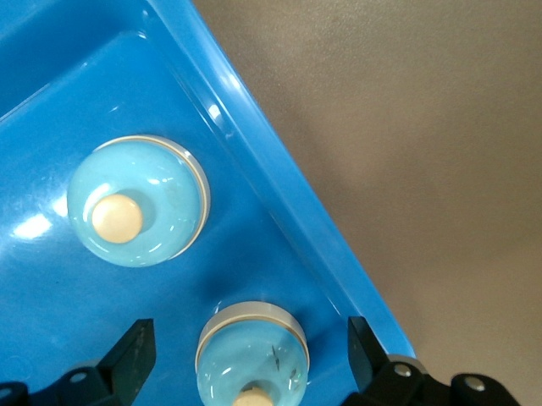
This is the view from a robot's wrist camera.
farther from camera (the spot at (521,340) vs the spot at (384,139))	the spot at (521,340)
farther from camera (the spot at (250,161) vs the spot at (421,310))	the spot at (421,310)
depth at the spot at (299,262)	184 millimeters
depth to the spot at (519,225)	189 millimeters
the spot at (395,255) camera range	189 millimeters
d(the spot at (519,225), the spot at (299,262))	131 millimeters
